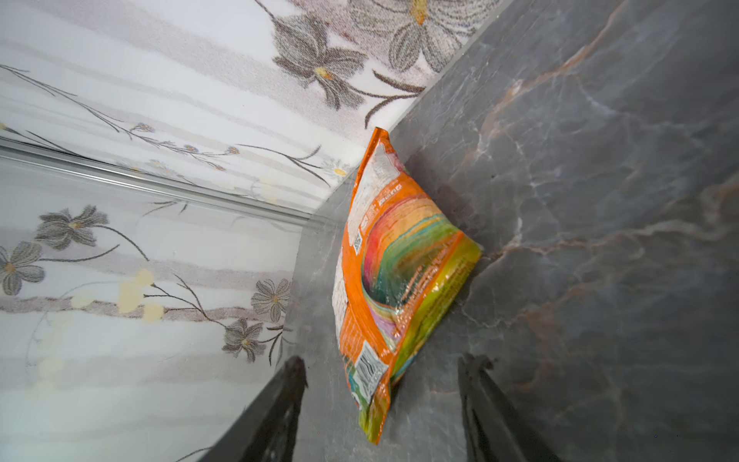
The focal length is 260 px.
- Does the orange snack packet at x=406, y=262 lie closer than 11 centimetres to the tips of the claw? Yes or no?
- Yes
